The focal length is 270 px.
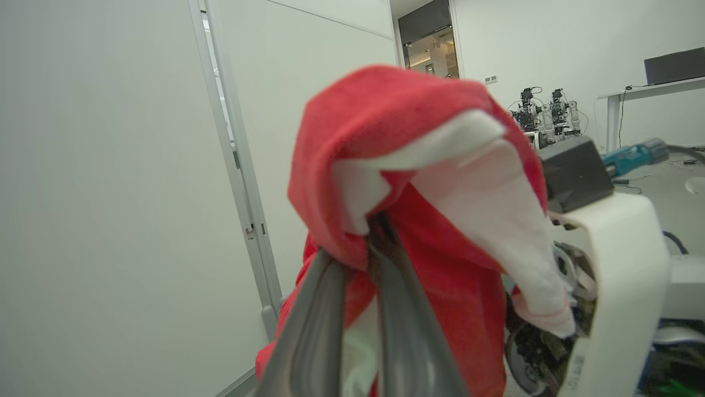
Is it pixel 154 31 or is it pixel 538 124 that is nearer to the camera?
pixel 154 31

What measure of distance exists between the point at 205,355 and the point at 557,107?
390.9cm

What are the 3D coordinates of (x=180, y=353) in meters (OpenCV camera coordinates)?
(-0.456, 0.435, 0.683)

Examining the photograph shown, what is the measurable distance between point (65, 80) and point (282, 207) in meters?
0.615

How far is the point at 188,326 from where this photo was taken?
0.700 m

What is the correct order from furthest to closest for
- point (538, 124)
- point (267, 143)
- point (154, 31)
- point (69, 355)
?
point (538, 124) > point (267, 143) > point (154, 31) > point (69, 355)

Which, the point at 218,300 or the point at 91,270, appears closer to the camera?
the point at 91,270

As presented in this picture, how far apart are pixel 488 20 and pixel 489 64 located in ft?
1.823

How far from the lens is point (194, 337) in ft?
2.326

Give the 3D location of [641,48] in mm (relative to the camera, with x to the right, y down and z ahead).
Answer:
(3008, -1455, 2648)

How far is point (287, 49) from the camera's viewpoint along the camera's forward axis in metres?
0.964

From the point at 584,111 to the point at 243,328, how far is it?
405.2cm

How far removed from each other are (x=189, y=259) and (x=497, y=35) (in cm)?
426.6

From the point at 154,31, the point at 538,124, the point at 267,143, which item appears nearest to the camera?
the point at 154,31

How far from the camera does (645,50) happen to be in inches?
103.64

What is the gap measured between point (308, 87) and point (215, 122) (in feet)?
1.271

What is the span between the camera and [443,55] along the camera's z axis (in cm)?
408.5

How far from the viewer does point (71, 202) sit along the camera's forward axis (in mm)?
542

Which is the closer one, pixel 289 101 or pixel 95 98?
pixel 95 98

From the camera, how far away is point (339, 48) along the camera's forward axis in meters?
1.153

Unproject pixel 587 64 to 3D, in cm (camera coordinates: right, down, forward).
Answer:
(267.0, -140.9, 298.2)

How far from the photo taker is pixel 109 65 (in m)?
0.599

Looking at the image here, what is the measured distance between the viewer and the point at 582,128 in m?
3.138
